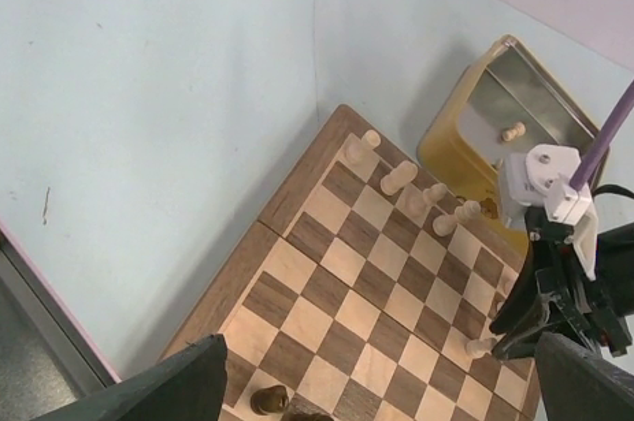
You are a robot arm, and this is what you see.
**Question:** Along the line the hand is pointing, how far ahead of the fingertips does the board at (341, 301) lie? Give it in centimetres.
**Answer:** 15.0

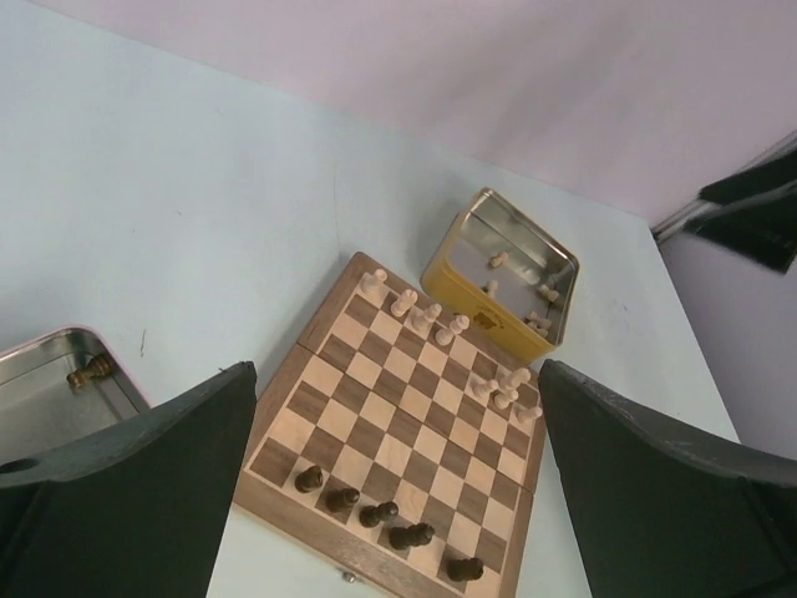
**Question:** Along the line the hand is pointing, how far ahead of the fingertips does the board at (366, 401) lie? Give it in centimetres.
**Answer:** 13.8

